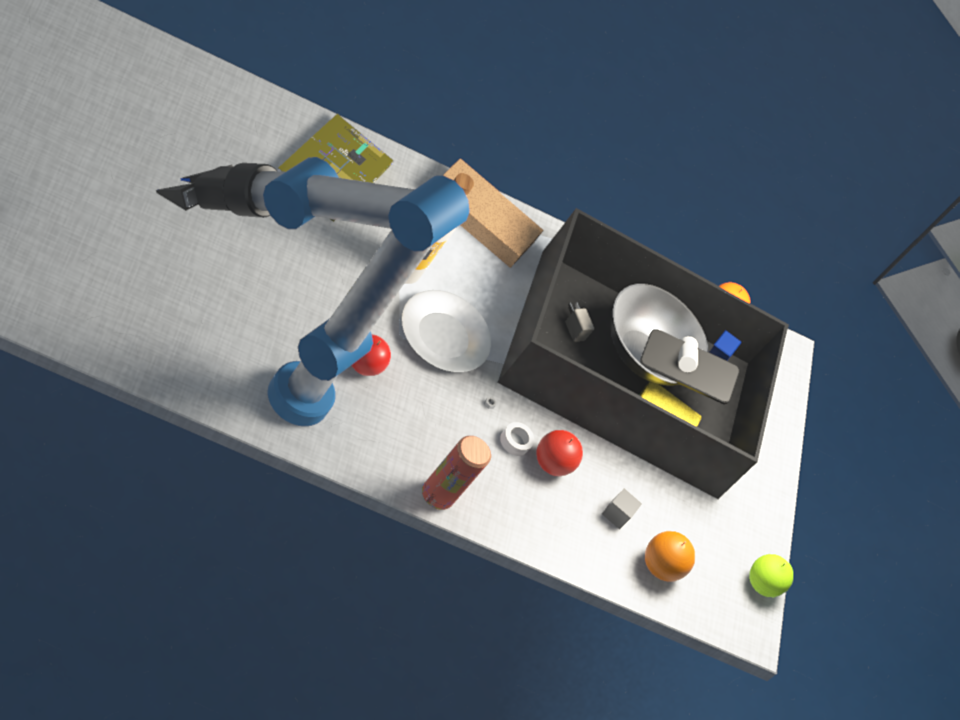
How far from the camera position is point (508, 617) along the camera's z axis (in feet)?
13.53

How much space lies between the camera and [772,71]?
5.40 meters

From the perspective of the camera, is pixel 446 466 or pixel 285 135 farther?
pixel 285 135

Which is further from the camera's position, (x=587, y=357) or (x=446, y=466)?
(x=587, y=357)

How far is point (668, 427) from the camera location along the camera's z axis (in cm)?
321.9

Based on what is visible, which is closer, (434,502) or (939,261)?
(434,502)

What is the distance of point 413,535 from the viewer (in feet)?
13.55

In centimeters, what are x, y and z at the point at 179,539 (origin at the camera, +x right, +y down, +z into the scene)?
(-55.6, 33.2, 389.8)

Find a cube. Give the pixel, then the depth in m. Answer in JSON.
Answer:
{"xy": [621, 508], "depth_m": 3.168}

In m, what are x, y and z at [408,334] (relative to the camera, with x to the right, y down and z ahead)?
(-0.109, -0.039, 3.202)

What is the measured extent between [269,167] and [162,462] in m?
1.22

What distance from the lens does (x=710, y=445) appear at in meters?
3.22

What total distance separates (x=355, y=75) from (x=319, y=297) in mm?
1654

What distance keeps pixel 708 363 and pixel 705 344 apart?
0.222 feet

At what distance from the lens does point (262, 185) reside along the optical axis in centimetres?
285.1

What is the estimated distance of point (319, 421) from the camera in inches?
120.04

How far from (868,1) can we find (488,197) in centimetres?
266.8

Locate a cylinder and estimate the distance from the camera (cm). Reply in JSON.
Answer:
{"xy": [688, 355], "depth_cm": 328.6}

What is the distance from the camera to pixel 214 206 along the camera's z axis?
2.91 metres
